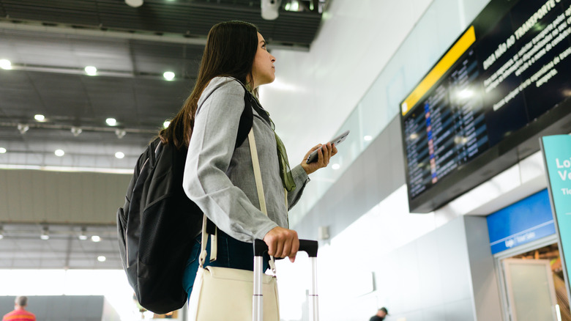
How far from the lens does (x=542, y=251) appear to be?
4.04 metres

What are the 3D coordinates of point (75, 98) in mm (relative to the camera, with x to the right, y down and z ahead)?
(-4958, -1457, 12070)

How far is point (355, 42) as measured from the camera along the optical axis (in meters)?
6.89

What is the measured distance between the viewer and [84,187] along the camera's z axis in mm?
16609

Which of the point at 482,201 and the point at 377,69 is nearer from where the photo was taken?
the point at 482,201

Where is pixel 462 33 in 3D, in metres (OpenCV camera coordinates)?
(1.37, -0.99, 3.98)

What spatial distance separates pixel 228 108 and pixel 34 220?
17745mm

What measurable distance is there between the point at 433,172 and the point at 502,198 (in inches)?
24.0

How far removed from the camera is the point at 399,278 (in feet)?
17.2

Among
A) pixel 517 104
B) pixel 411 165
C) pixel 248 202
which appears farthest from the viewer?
pixel 411 165

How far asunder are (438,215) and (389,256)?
40.4 inches

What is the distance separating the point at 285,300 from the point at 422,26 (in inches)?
252

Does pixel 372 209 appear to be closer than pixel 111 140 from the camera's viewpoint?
Yes

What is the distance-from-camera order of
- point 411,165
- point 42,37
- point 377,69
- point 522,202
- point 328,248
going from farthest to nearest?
1. point 42,37
2. point 328,248
3. point 377,69
4. point 411,165
5. point 522,202

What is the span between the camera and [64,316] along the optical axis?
53.0ft

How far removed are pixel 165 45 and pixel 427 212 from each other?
6.67 meters

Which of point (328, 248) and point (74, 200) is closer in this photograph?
point (328, 248)

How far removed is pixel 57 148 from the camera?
15195 millimetres

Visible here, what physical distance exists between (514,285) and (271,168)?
3534 mm

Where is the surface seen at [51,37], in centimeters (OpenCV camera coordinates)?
(-430, -226, 943)

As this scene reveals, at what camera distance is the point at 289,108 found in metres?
10.2

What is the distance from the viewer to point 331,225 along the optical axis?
7.63m

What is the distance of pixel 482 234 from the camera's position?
4.25 meters
